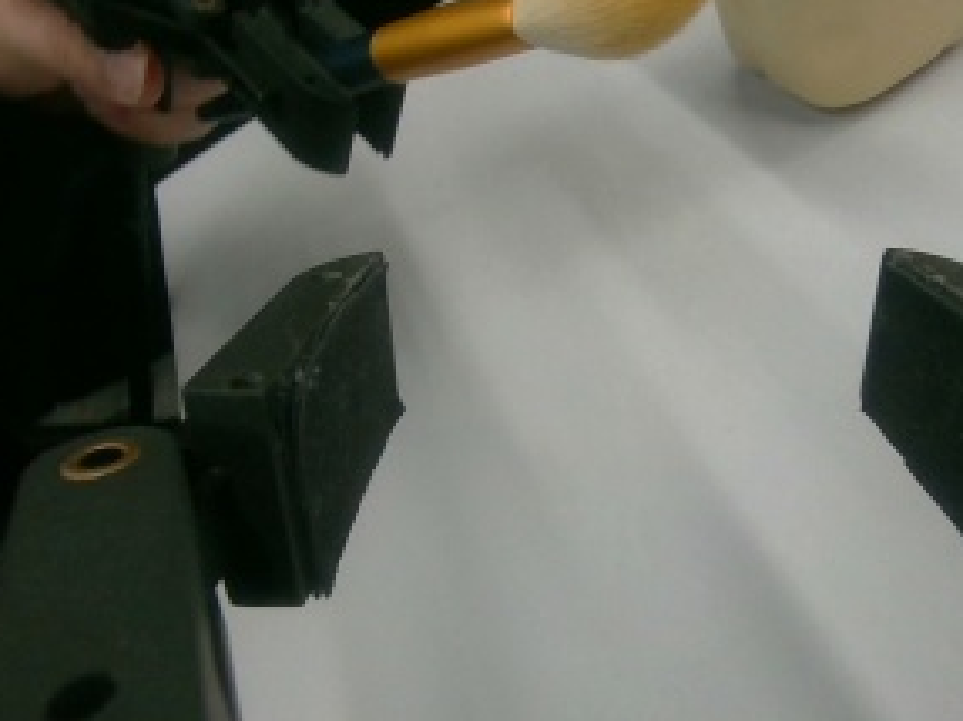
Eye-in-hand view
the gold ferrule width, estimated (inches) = 0.5
